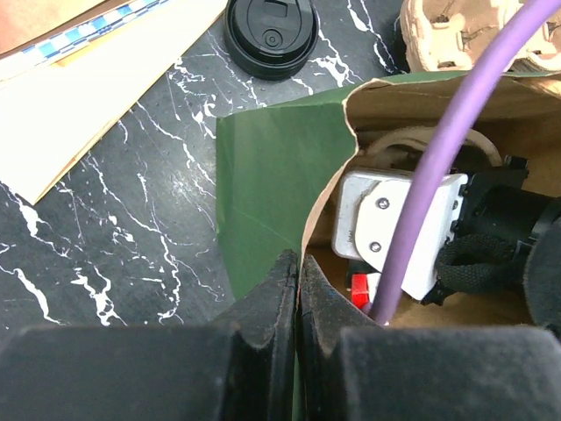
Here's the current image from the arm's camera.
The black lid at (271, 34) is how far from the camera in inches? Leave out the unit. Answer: 13.4
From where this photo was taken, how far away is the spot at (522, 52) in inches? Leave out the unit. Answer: 14.0
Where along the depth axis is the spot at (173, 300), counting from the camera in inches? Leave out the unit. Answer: 14.5
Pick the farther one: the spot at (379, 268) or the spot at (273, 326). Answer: spot at (379, 268)
